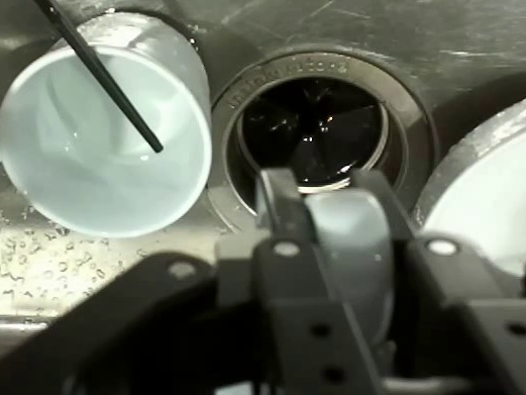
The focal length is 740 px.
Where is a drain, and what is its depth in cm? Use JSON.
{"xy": [316, 114], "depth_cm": 37.8}
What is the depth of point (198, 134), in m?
0.299
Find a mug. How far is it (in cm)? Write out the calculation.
Position in the image: (114, 190)
Endpoints: (36, 60), (174, 221)
Apparent size = sqrt((174 - 36)^2 + (221 - 60)^2) = 212 px
Actual size ≈ 8.7 cm
Depth = focal length * actual size / apparent size = 740 * 8.7 / 212 = 30.4 cm
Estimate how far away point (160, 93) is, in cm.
29.3
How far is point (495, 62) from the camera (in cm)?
33.9
